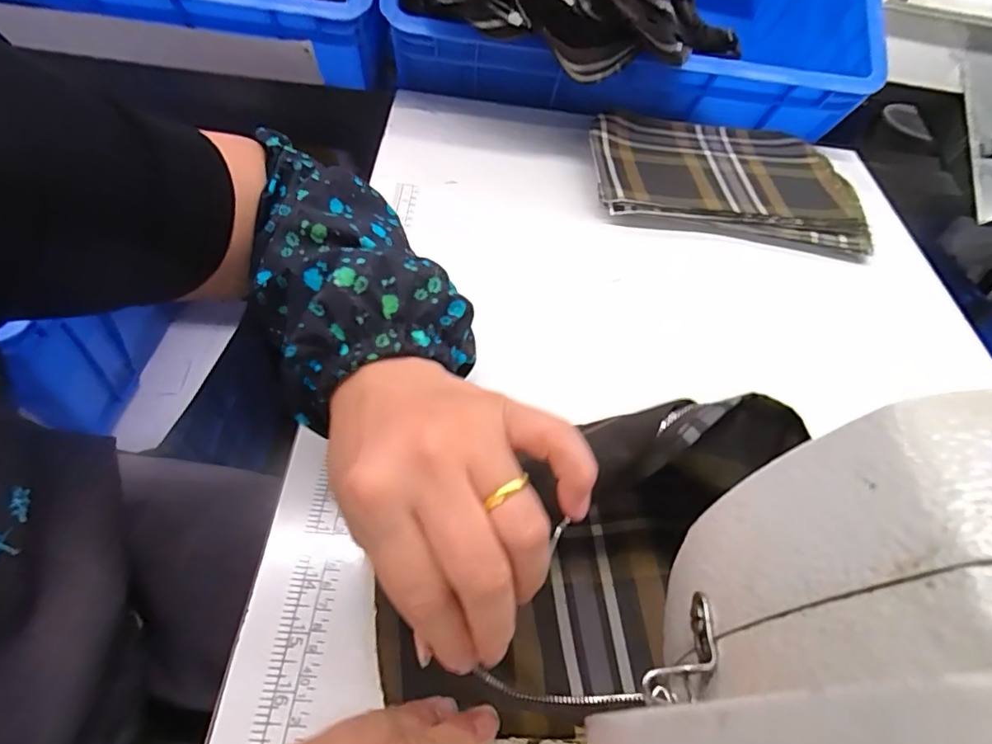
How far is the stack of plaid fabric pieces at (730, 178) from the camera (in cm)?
50.7
